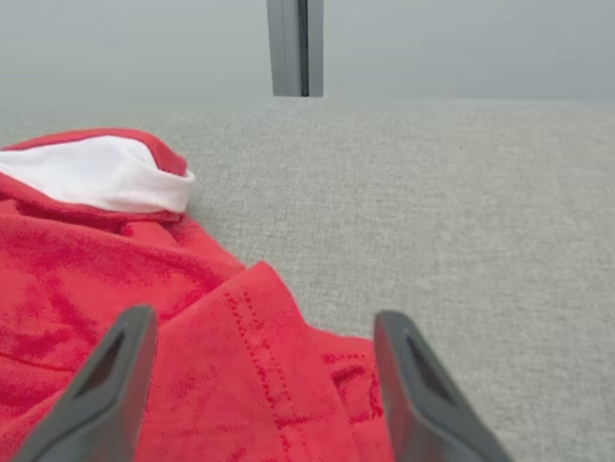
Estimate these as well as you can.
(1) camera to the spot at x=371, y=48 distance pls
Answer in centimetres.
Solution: 67 cm.
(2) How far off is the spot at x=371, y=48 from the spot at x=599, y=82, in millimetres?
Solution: 256 mm.
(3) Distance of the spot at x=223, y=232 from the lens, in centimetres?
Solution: 26 cm.
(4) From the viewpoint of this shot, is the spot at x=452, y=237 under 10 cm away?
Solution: No.
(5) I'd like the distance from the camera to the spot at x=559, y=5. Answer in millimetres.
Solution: 619 mm.
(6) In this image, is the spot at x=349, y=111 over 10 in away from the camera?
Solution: Yes.
